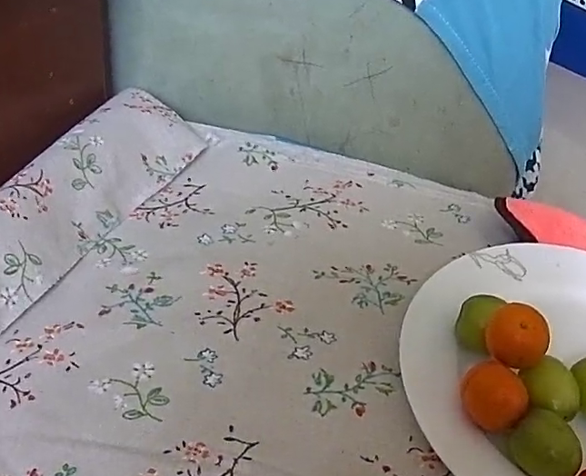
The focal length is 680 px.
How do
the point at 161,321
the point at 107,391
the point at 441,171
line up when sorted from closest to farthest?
the point at 107,391 < the point at 161,321 < the point at 441,171

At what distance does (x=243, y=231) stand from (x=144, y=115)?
0.12 meters

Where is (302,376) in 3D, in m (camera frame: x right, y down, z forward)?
(0.005, 0.065, 0.317)

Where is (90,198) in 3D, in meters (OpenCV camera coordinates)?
(-0.121, -0.026, 0.401)

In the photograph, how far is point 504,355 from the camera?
11.64 inches

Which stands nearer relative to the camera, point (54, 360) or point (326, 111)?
point (54, 360)

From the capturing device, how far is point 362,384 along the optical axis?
0.32 meters

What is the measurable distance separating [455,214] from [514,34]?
0.13m

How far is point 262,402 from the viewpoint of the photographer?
0.30 meters

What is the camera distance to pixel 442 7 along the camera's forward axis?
42.3 cm

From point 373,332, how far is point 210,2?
0.27m

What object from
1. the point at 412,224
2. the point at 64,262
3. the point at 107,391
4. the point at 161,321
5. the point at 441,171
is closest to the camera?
the point at 107,391

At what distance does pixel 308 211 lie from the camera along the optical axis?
17.16 inches

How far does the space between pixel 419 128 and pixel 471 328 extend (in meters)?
0.20

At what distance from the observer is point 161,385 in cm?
30.1

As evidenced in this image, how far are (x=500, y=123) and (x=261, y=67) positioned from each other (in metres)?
0.17

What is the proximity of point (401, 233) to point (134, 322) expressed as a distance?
0.605 ft

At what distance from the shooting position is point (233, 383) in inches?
12.05

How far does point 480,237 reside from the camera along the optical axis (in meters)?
0.43

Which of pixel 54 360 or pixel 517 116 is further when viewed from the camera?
pixel 517 116

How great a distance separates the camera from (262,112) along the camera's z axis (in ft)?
1.66

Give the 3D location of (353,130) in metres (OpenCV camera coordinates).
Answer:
(0.045, -0.079, 0.493)

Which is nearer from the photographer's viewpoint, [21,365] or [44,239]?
[21,365]
